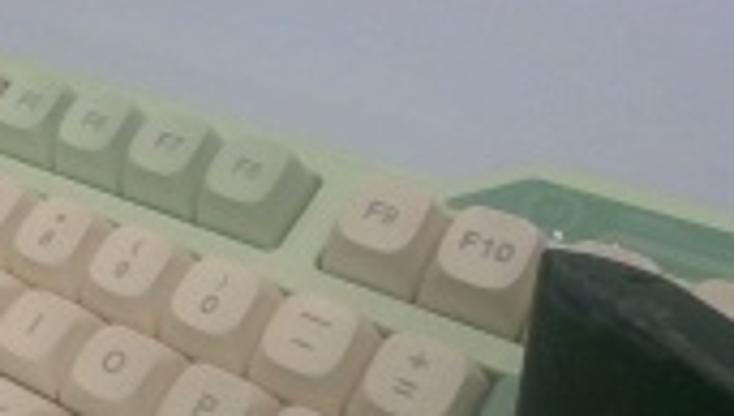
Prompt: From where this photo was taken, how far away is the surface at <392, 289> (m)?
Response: Somewhere near 0.167 m.

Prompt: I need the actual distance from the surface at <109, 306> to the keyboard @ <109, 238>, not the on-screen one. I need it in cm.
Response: Around 1.4 cm.

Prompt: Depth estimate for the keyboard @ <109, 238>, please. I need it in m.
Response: Looks like 0.172 m.

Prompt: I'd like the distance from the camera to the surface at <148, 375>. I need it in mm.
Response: About 155 mm from the camera.

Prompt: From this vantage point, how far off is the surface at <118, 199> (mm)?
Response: Approximately 189 mm.

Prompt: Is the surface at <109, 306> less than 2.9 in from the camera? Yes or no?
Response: No

